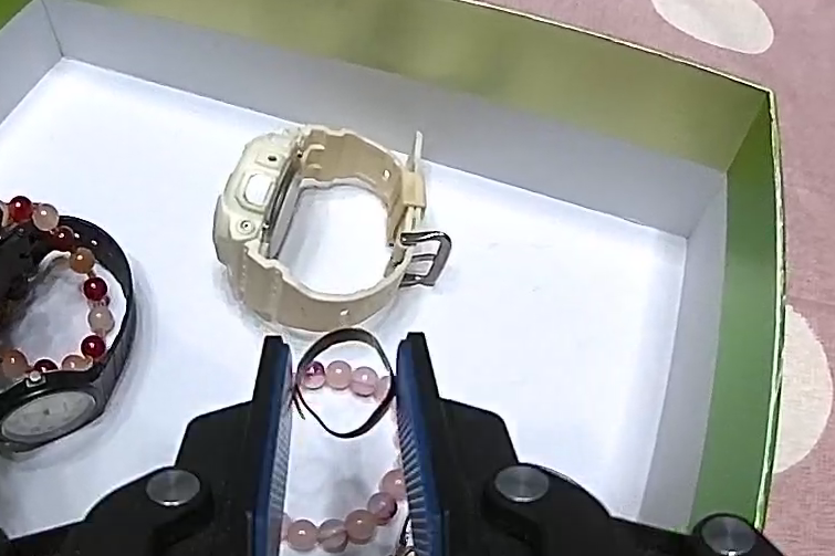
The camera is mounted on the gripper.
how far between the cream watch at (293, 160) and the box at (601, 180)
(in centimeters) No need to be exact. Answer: 10 centimeters
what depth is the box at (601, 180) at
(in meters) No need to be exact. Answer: 0.22 meters
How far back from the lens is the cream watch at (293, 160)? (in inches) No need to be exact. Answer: 8 inches
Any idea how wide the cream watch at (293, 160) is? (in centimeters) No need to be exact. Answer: 6 centimeters
